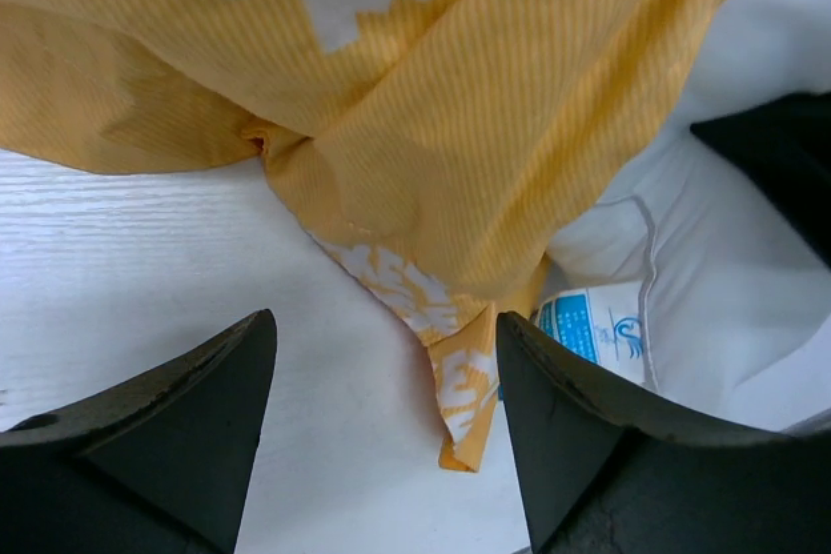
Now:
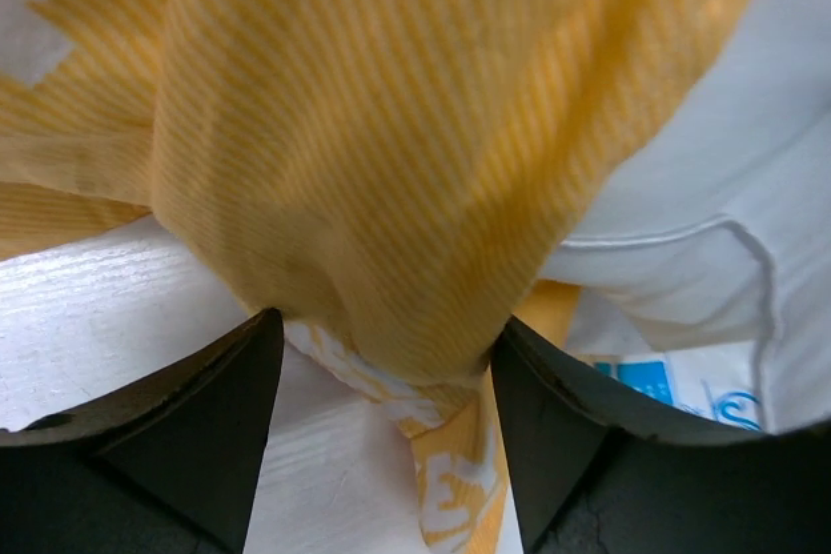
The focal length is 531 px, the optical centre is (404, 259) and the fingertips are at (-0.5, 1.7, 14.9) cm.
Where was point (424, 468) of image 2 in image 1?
[440, 365]
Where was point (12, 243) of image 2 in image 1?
[146, 157]
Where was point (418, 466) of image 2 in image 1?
[435, 365]
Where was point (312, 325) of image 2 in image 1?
[375, 246]
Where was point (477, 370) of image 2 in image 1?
[499, 287]
